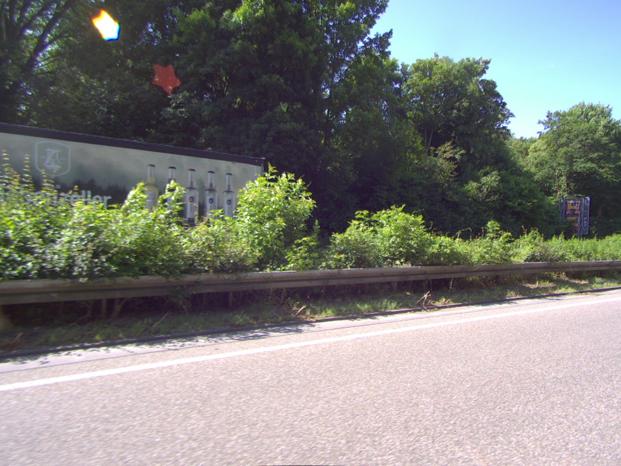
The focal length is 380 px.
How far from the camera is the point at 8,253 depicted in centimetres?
498

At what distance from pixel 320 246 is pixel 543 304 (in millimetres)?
5306

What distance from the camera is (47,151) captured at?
36.5 feet

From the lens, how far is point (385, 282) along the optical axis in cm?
933

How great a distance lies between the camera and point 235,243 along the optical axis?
285 inches

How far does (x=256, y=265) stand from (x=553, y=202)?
5173 cm

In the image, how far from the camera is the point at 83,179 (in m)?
11.6

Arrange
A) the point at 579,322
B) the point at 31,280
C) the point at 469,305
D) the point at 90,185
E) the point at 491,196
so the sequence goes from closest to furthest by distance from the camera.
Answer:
the point at 31,280, the point at 579,322, the point at 469,305, the point at 90,185, the point at 491,196

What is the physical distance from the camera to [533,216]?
145ft

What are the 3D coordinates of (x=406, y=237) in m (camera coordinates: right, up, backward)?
(2.25, -0.11, -9.00)

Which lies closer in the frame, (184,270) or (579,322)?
(184,270)

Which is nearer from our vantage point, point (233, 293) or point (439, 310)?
point (233, 293)

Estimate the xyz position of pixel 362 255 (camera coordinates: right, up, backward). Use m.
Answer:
(1.14, -0.47, -8.43)

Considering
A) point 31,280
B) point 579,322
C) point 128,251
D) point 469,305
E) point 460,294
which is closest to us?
point 31,280

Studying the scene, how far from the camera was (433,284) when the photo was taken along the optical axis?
10.1 metres

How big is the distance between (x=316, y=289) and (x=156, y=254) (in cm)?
330

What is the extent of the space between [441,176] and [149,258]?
1293 inches

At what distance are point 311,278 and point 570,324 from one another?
4.66 m

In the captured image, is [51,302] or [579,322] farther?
[579,322]

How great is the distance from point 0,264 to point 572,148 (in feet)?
190

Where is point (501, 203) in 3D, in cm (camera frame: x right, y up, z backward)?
(2077, 305, -4203)

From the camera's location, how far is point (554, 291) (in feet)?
35.6

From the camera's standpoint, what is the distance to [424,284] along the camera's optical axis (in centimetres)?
972
